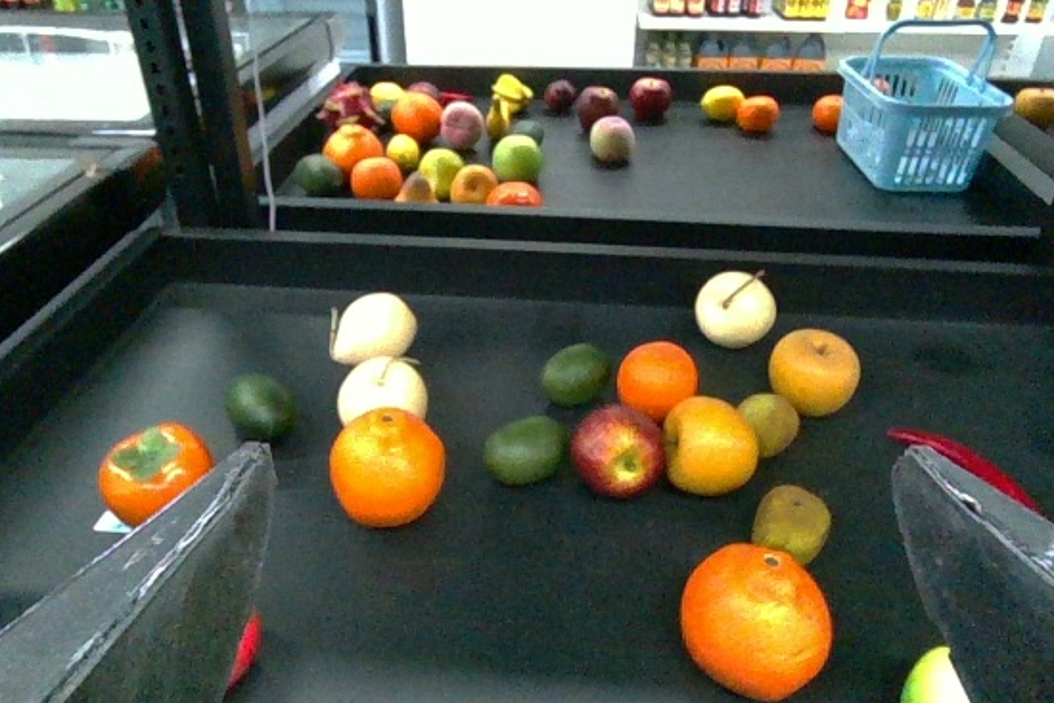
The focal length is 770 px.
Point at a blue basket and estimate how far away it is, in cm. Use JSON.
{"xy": [918, 123], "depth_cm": 118.6}
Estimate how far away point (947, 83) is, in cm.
133.0
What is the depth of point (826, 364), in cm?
73.1
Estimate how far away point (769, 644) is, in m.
0.467
